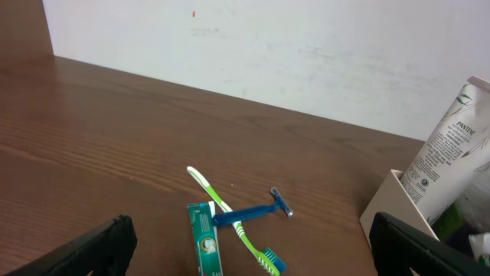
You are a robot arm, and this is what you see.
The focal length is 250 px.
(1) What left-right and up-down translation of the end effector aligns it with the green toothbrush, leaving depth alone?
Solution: Right 20 mm, down 159 mm.
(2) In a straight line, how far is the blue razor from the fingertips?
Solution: 203 mm.
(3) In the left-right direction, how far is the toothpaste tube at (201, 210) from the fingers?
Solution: Left 53 mm.
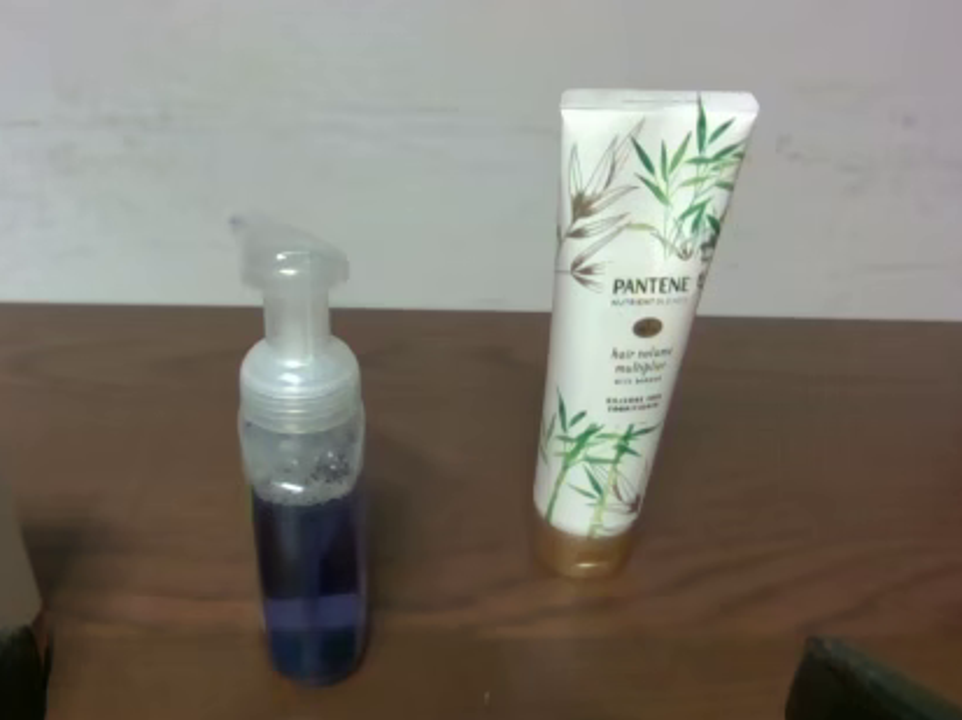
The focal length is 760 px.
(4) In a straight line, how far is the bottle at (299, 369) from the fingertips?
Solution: 163 mm.
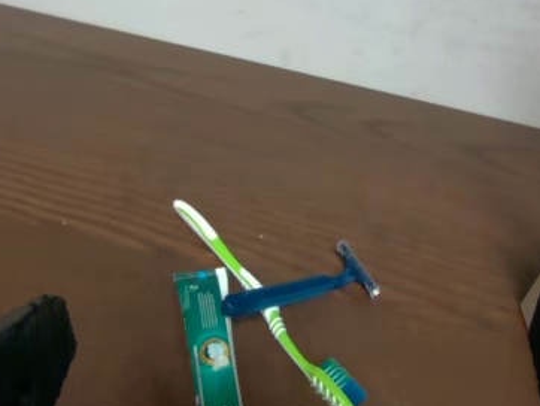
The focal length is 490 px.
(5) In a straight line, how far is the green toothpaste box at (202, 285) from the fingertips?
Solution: 211 mm.
